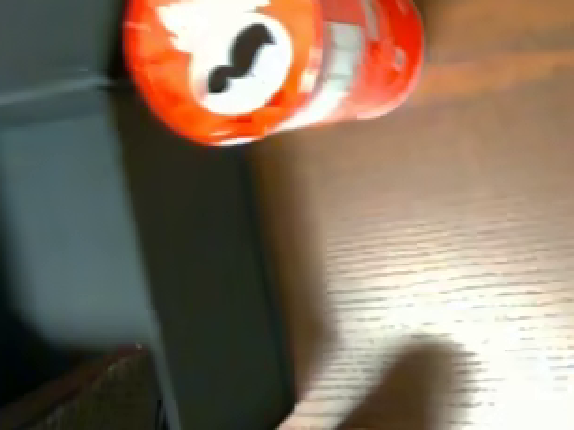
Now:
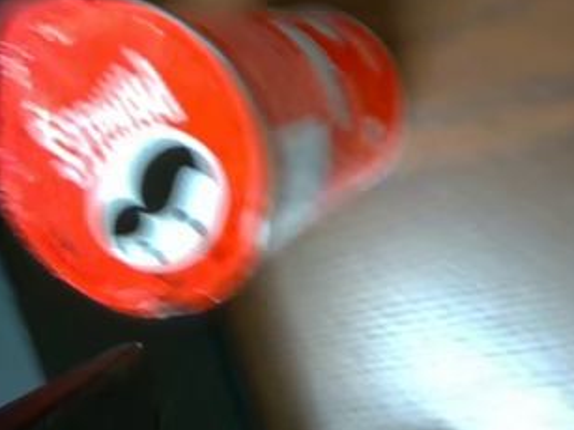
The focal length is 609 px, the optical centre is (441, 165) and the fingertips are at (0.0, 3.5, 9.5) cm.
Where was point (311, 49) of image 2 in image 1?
out of view
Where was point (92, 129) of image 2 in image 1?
[203, 13]
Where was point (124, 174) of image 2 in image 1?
[221, 46]
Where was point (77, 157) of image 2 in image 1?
[190, 33]
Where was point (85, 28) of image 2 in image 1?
out of view
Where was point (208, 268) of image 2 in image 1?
[269, 112]
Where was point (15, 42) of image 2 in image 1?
out of view
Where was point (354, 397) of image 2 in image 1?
[362, 298]
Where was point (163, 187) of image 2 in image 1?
[247, 59]
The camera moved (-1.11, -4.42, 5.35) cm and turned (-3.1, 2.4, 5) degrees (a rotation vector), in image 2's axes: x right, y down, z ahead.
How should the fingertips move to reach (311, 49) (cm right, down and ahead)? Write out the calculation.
In image 1: out of view, so can't triangulate
Depth ≈ 16.1 cm
Right of the camera = (x - centre x) * depth / focal length = (311 - 441) * 16.1 / 609 = -3.4 cm
Down from the camera = (y - centre y) * depth / focal length = (49 - 165) * 16.1 / 609 = -3.1 cm
From the fingertips = (right, down, depth) - fingertips = (-3.4, -3.1, 16.1) - (0.0, 3.5, 9.5) = (-3.4, -6.6, 6.6) cm
Between the fingers? no
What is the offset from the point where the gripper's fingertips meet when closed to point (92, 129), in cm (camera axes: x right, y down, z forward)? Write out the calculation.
In image 1: (203, 13)
Lens distortion: small
With the camera's turn undone = (203, 13) rotated by (3.1, -2.4, -5) degrees = (155, -2)
Parallax in y = -2 - 129 = -131 px
Pixels from centre = -2 - 165 = -167 px
Depth = (focal length * move down - pixels from centre * move ahead) / parallax = (609 * (-4.42) - (-167) * 5.35) / (-131) = (-2691.78 - (-893.45)) / (-131) = -1798.33 / (-131) = 13.7 cm
Right of the camera = (x - centre x) * depth / focal length = (92 - 441) * 13.7 / 609 = -7.9 cm
Down from the camera = (y - centre y) * depth / focal length = (129 - 165) * 13.7 / 609 = -0.8 cm
From the fingertips = (right, down, depth) - fingertips = (-7.9, -0.8, 13.7) - (0.0, 3.5, 9.5) = (-7.9, -4.3, 4.2) cm
Between the fingers? no
